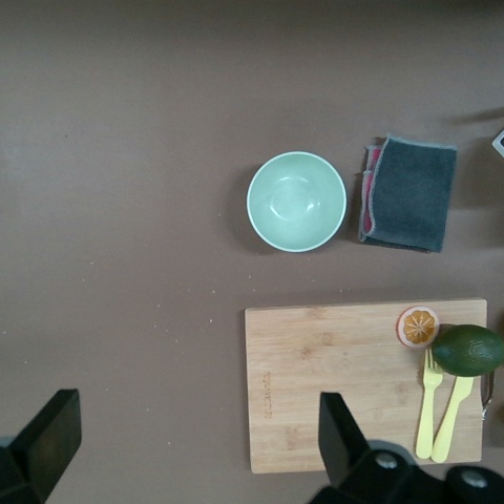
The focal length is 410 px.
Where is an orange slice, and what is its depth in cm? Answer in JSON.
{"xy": [418, 326], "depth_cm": 54.7}
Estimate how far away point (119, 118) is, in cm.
52.9
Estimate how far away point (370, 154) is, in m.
0.529
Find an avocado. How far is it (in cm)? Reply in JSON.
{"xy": [466, 351], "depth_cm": 49.6}
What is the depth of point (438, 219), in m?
0.531
